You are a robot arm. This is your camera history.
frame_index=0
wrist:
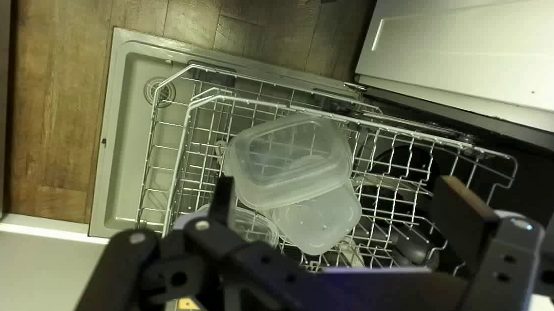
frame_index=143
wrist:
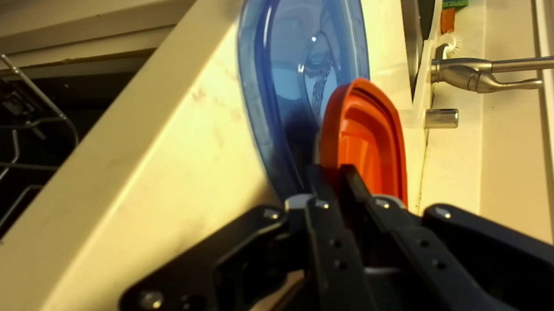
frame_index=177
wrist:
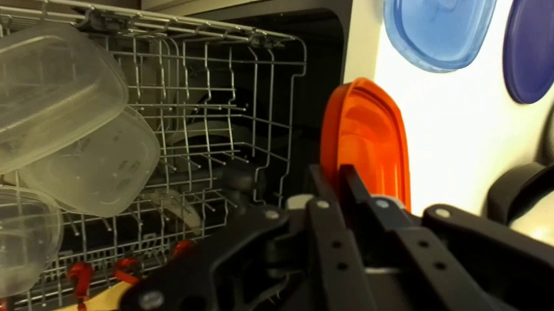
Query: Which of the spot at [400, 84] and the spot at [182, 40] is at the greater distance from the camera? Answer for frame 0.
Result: The spot at [182, 40].
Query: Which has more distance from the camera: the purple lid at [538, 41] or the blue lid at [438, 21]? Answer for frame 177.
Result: The purple lid.
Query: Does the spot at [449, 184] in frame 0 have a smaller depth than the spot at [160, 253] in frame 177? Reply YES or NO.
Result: YES.
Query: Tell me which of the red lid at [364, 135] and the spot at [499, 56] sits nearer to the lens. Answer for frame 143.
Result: The red lid at [364, 135].
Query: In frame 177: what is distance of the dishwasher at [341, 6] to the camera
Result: 41.5 centimeters.
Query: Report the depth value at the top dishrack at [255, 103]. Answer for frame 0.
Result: 50.5 centimeters.
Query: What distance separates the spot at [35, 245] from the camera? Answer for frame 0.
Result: 105.4 centimeters.
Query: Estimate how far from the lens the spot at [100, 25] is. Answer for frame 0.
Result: 108.5 centimeters.
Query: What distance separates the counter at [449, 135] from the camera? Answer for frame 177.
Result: 43.2 centimeters.
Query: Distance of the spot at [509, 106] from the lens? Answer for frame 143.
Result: 88.1 centimeters.
